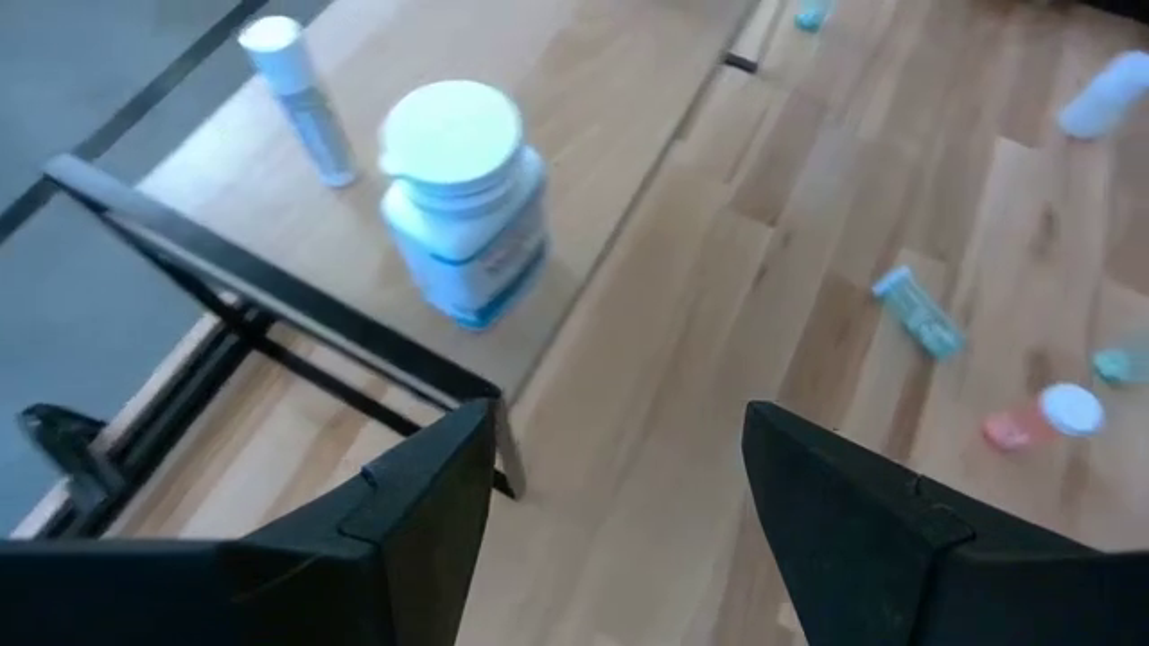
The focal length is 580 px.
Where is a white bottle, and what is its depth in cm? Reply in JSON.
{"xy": [460, 207], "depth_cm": 16.5}
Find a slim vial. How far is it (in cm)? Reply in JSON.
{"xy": [273, 45], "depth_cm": 19.4}
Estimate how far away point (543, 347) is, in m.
0.230
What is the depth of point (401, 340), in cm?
19.2
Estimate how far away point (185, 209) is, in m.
0.251
